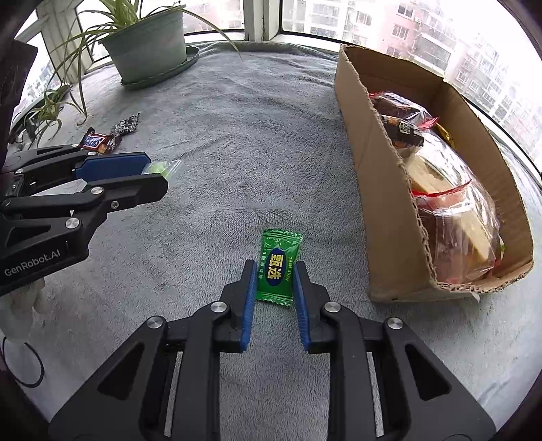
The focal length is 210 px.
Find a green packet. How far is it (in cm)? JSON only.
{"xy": [279, 244], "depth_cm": 12.5}
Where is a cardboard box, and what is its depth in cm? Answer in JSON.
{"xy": [401, 271], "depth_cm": 8.3}
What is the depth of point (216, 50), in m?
0.29
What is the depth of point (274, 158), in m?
0.17
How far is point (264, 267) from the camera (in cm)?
12.0
